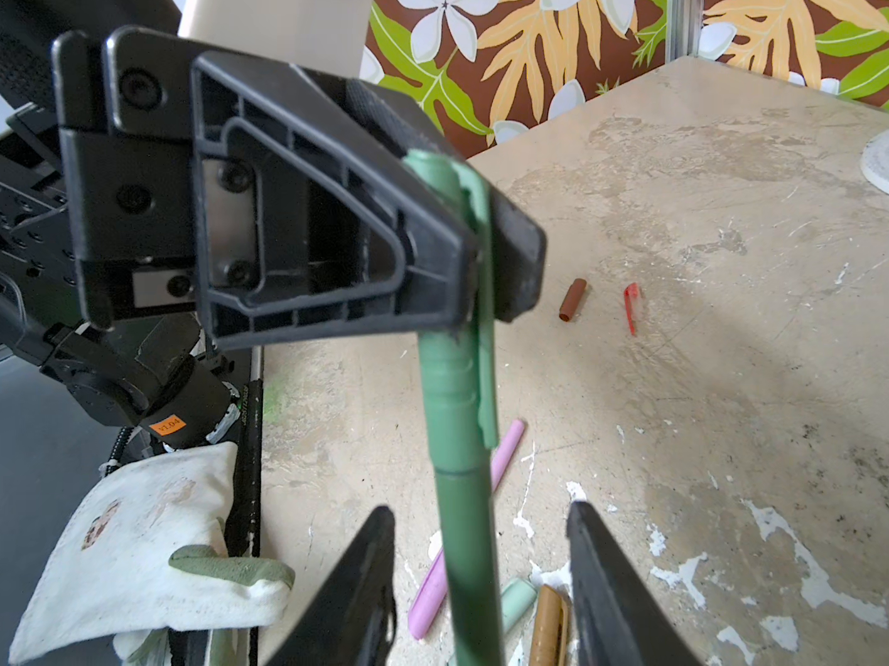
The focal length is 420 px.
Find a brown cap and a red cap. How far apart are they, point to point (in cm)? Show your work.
Brown cap: at (572, 300), depth ≈ 37.7 cm
Red cap: at (630, 307), depth ≈ 36.1 cm
Offset in the image plane ≈ 4.6 cm
Depth offset = 37.7 − 36.1 = 1.6 cm
Distance = √(offset in the image plane² + depth offset²) = √(4.6² + 1.6²) = 4.9 cm
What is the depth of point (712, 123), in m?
0.517
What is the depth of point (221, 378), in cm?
42.7
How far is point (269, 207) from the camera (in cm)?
10.1
